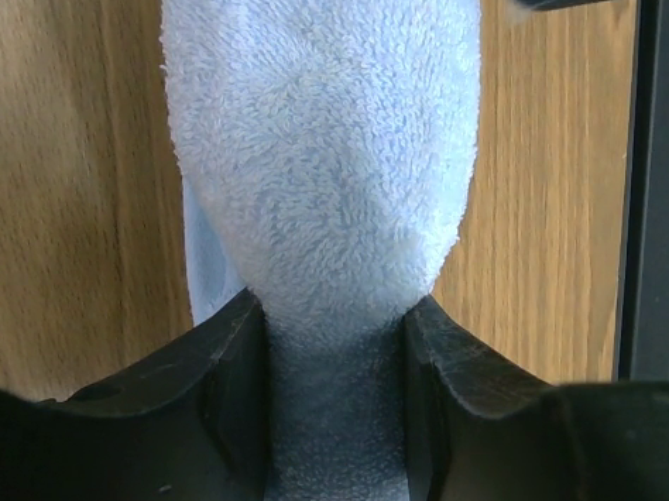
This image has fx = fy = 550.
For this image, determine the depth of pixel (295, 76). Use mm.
Its depth is about 100 millimeters.
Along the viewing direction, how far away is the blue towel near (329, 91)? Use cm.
That's 10.1 centimeters.
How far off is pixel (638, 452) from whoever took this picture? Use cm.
Its depth is about 3.1 centimeters.
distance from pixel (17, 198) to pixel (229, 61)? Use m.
Looks like 0.066 meters.
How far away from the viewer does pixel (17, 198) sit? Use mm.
Estimated at 131 millimeters.
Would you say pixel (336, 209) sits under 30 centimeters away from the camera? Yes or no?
Yes.
